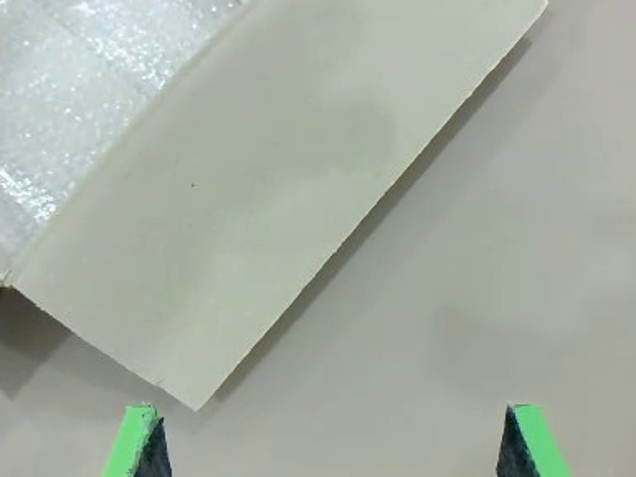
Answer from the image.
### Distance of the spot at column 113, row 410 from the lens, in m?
Looks like 0.348m.

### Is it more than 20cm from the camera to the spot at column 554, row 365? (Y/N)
Y

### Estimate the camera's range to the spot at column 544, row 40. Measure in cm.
I'd say 37.4cm.

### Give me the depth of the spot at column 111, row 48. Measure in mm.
It's roughly 387mm from the lens.

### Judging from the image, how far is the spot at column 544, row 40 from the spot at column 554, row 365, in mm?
That's roughly 218mm.

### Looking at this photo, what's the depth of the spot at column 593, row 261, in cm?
The depth is 34.5cm.

